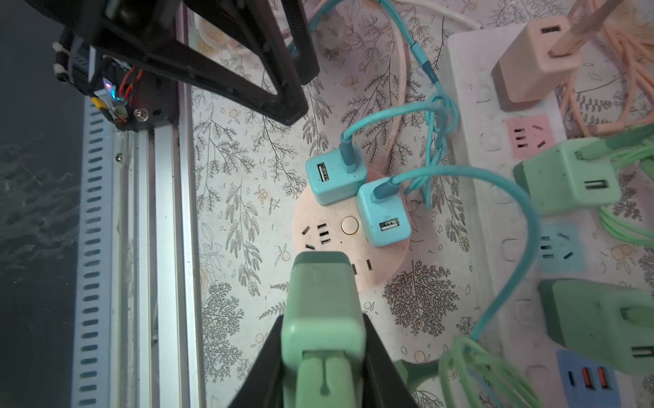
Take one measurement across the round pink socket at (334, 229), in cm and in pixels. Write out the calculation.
True size ≈ 9.9 cm
Opposite edges: (295, 205), (397, 269)
Size in the image = √((397 - 295)² + (269 - 205)²) = 120 px
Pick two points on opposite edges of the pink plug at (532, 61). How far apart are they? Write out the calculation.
True size ≈ 4.4 cm
Opposite edges: (514, 40), (555, 87)
Size in the image = √((555 - 514)² + (87 - 40)²) = 62 px
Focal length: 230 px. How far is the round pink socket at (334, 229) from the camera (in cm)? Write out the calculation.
Distance = focal length × true size / size in the image = 230 × 9.9 / 120 = 19.0 cm
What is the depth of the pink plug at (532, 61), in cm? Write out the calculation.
Distance = focal length × true size / size in the image = 230 × 4.4 / 62 = 16.3 cm
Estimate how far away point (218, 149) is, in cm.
25.2
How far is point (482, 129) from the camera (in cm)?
19.5
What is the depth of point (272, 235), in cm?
23.0
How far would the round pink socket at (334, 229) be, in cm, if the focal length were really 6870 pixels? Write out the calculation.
Distance = focal length × true size / size in the image = 6870 × 9.9 / 120 = 566.8 cm
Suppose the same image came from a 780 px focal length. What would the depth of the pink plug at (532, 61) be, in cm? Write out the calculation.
Distance = focal length × true size / size in the image = 780 × 4.4 / 62 = 55.4 cm
